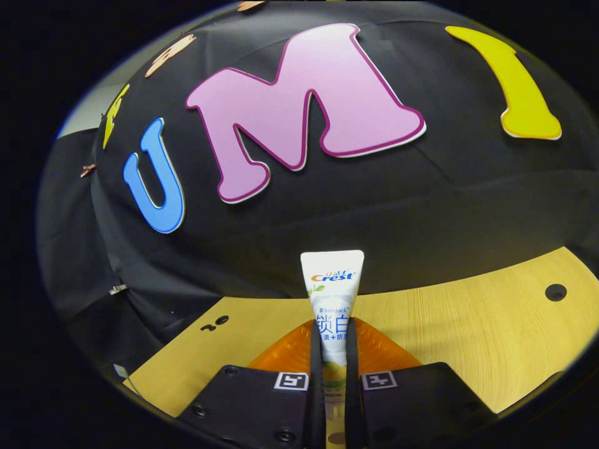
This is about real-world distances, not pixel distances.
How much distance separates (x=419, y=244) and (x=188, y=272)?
2.381 feet

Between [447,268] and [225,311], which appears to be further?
[225,311]

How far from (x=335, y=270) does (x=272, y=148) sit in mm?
237

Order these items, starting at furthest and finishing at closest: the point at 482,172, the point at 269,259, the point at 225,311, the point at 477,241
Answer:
the point at 225,311
the point at 269,259
the point at 477,241
the point at 482,172

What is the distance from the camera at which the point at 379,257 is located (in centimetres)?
33.2

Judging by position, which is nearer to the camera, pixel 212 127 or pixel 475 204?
pixel 475 204

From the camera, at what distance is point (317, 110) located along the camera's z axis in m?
0.239

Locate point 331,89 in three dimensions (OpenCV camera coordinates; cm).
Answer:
(3.4, -21.4, 21.7)

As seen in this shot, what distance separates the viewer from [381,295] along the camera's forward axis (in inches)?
15.09

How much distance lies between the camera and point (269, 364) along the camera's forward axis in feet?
0.245

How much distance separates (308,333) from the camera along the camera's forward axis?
0.363ft

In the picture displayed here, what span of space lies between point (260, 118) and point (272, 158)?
77 mm

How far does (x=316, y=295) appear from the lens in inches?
5.22

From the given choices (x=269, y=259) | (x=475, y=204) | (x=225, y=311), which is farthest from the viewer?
(x=225, y=311)

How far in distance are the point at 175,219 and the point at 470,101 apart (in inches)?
25.84

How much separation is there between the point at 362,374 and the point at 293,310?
1.485 feet

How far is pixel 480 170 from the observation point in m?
0.192

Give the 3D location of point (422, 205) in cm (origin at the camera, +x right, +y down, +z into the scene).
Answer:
(18.0, -3.4, 25.6)

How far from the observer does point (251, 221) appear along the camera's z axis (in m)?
0.381

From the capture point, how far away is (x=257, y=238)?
1.322ft

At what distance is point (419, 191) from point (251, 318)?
21.22 inches

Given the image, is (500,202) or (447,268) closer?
(500,202)

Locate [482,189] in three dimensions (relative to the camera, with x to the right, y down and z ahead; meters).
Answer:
(0.270, -0.065, 0.202)
